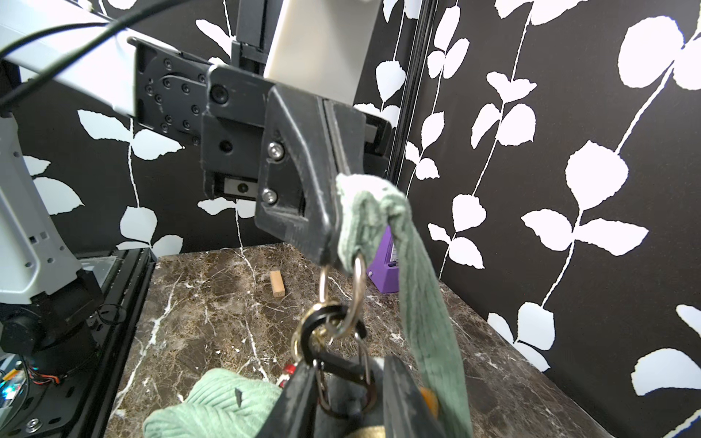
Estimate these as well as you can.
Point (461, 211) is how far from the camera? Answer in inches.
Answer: 24.9 inches
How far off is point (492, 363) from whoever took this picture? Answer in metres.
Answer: 0.484 metres
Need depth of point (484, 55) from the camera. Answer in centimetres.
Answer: 54.7 centimetres
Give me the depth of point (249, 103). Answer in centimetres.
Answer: 10.5 centimetres
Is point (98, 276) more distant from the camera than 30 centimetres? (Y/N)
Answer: Y
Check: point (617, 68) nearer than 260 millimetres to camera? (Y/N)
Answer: N
